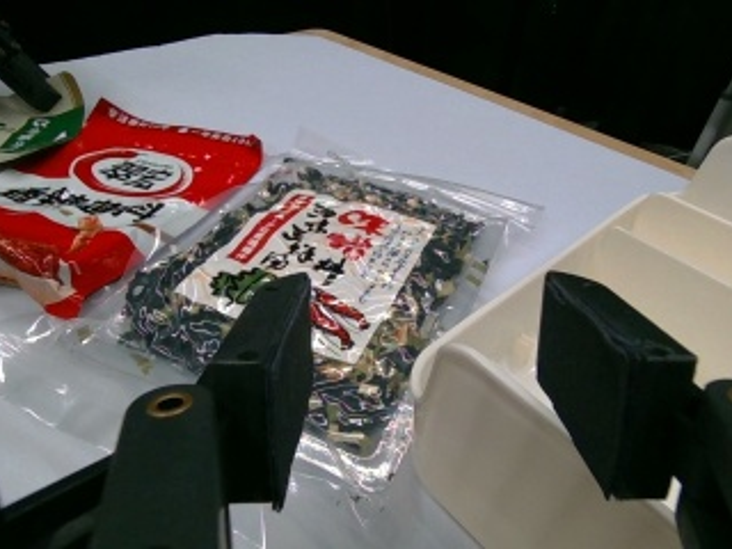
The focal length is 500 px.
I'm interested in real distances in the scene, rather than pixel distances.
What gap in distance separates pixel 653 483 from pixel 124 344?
22.1 centimetres

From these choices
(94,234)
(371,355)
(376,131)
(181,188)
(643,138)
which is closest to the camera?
(371,355)

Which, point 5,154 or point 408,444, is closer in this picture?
point 408,444

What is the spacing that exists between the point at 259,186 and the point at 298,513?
8.50 inches

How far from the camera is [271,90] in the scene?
50.0 cm

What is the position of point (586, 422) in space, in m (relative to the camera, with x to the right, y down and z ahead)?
(0.036, 0.024, 0.079)

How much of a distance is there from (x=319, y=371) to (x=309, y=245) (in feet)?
0.28

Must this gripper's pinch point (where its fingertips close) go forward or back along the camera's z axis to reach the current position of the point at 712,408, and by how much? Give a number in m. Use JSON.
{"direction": "back", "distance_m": 0.050}

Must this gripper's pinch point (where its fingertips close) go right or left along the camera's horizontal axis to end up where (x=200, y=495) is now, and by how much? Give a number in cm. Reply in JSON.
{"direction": "left", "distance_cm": 3.0}

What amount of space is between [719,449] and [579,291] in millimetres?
35

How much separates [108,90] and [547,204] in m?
0.41

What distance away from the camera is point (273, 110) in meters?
0.46

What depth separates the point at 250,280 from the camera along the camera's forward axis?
257mm

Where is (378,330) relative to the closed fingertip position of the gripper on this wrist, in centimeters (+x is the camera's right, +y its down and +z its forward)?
(-0.7, 2.0, 12.8)

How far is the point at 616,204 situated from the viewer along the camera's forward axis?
36.9 cm

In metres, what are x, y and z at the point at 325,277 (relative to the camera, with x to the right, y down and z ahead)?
(-0.021, 0.002, 0.263)

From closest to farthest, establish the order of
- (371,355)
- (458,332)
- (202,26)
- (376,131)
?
1. (458,332)
2. (371,355)
3. (376,131)
4. (202,26)

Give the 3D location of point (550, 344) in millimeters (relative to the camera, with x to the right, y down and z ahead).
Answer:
(35, 13, 92)

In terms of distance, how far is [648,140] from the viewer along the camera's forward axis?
2014 mm

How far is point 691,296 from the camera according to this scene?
0.21 meters

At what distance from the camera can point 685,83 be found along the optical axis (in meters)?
1.81

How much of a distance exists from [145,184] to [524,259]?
264 mm

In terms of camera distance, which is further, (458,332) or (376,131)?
(376,131)

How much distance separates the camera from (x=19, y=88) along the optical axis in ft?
1.33

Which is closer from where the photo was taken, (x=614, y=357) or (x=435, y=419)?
(x=614, y=357)

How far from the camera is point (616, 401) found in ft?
0.23

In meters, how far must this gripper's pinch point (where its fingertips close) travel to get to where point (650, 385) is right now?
0.05
